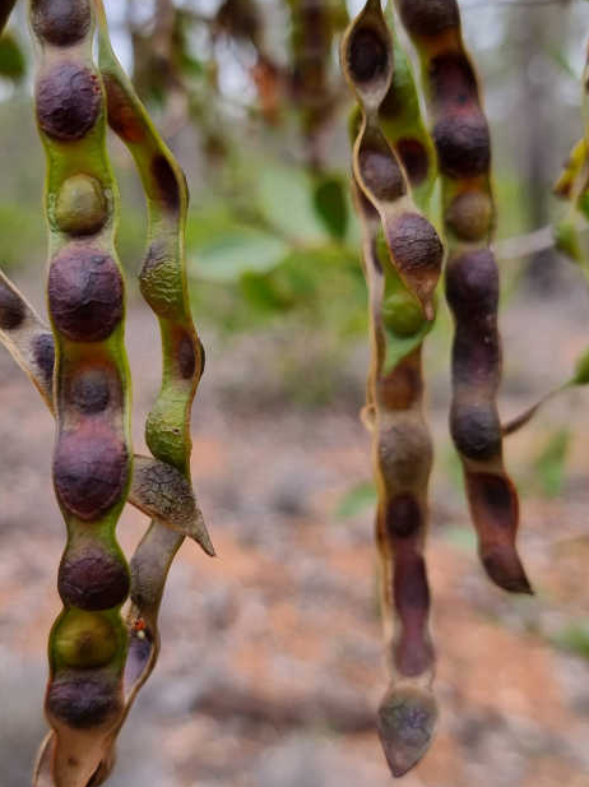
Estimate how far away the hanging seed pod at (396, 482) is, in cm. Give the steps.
Endpoints: (375, 126), (405, 775)
Actual size ≈ 8.0 cm
Size in pixels = √((405 − 375)² + (775 − 126)²) = 650 px
Focal length ≈ 930 px
Distance from the camera = focal length × actual size ÷ size in pixels = 930 × 8.0 ÷ 650 = 11.4 cm
